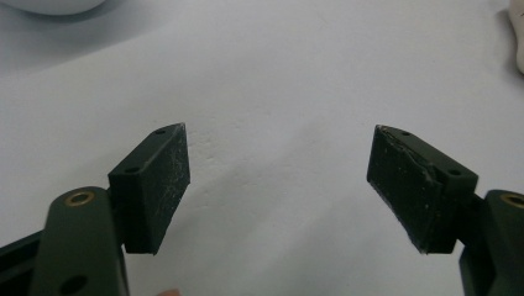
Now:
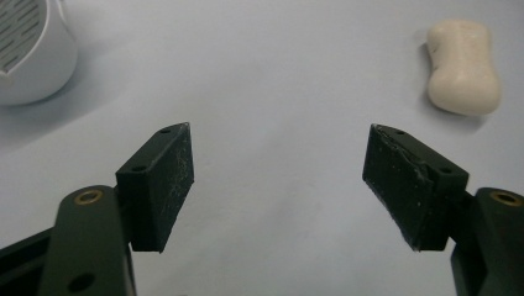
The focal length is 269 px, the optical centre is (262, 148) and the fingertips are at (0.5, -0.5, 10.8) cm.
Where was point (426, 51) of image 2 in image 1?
[507, 17]
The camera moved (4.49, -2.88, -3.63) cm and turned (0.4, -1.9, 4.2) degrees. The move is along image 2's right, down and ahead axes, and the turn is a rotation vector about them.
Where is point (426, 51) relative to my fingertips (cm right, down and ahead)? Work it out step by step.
In image 1: (507, 17)
Lens distortion: small
Without the rotation = (507, 17) rotated by (-0.4, 1.9, -4.2) degrees = (512, -3)
Shift in x = 512 − 426 = 86 px
Pixels from centre = 512 − 262 = 250 px
Depth = (focal length × move right − pixels from centre × move ahead) / shift = (269 × 4.49 − 250 × (-3.63)) / 86 = (1207.81 − (-907.5)) / 86 = 2115.31 / 86 = 24.6 cm
Right of the camera ≈ 15.2 cm
Down from the camera ≈ -9.0 cm
From the fingertips = (right, down, depth) − fingertips = (15.2, -9.0, 24.6) − (0.5, -0.5, 10.8) = (14.7, -8.5, 13.8) cm
Between the fingers? no
